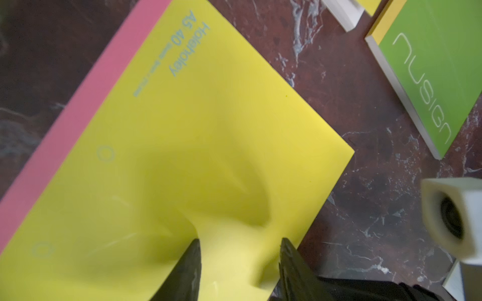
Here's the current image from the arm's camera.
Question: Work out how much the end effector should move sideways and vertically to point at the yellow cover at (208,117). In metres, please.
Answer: Left 0.017 meters / up 0.061 meters.

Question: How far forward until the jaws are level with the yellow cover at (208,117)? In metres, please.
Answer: 0.027 meters.

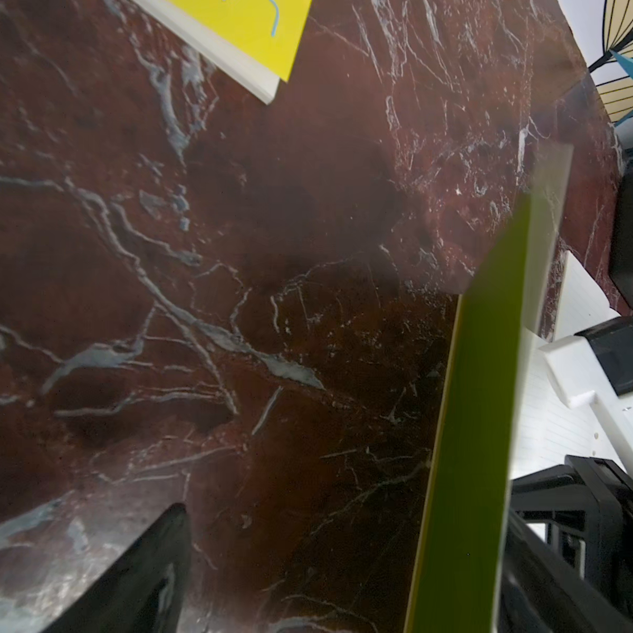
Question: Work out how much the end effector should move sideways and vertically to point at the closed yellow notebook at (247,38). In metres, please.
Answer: Left 0.031 meters / up 0.113 meters.

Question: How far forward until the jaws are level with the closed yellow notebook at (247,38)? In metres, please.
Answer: 0.091 meters.

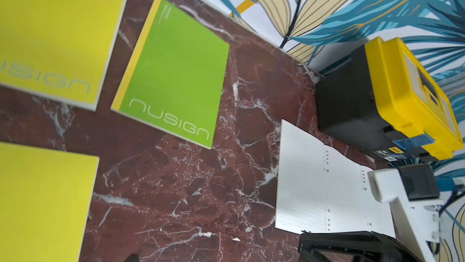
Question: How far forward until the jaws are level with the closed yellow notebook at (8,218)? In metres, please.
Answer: 0.073 meters.

